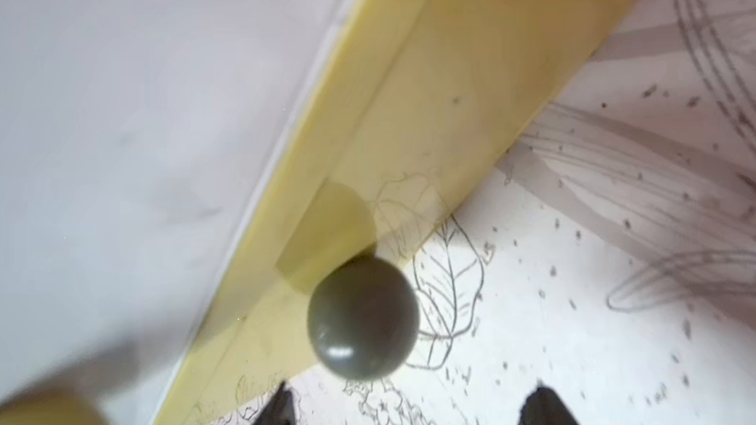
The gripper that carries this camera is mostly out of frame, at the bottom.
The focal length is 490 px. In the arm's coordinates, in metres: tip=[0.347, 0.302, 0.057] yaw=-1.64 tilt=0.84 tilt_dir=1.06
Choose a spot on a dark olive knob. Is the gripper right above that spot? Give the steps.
Dark olive knob: at (364, 317)
Where the gripper would land: (545, 330)
Offset right in the picture ≈ -0.024 m
Offset up in the picture ≈ 0.009 m
Picture right, in the arm's axes = (cos(yaw), sin(yaw)) = (cos(-1.64), sin(-1.64)) = (-0.069, -0.998)
Picture up, in the arm's axes = (-sin(yaw), cos(yaw)) = (0.998, -0.069)
Move = offset right × picture right + offset up × picture up = -0.024 × (-0.069, -0.998) + 0.009 × (0.998, -0.069) = (0.011, 0.023) m
Goal = tip + move = (0.347, 0.302) + (0.011, 0.023) = (0.358, 0.325) m
Distance to move = √(0.011² + 0.023²) = 0.025 m
Lined up (within 0.02 m)? 0.025 ≥ 0.02, so no
